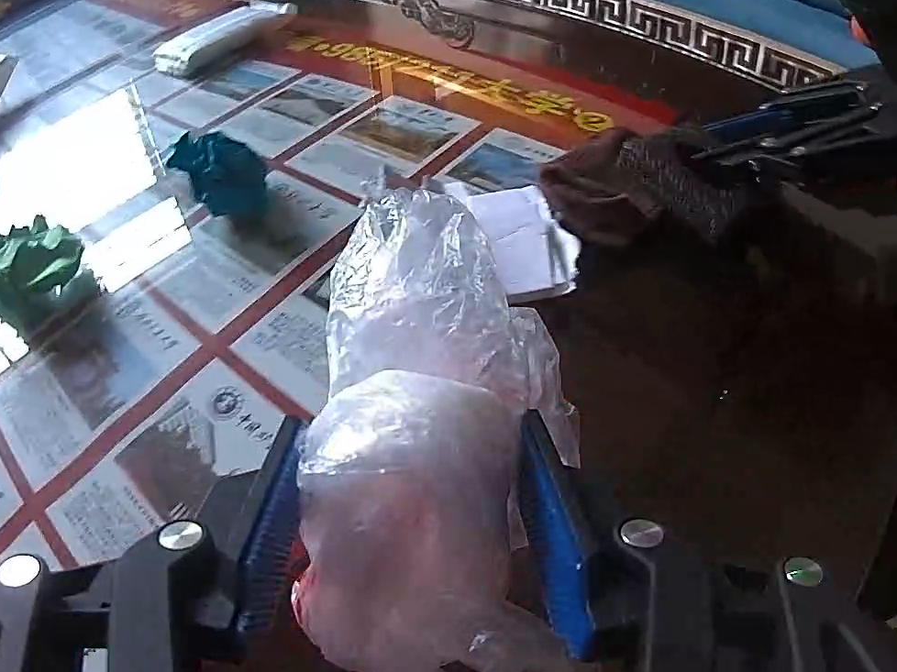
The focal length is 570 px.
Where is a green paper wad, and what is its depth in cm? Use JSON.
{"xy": [38, 264], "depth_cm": 23.7}
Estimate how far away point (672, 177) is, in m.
0.245
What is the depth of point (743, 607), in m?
0.060
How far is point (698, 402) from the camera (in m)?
0.189
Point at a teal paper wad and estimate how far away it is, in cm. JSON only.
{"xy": [221, 172], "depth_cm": 26.3}
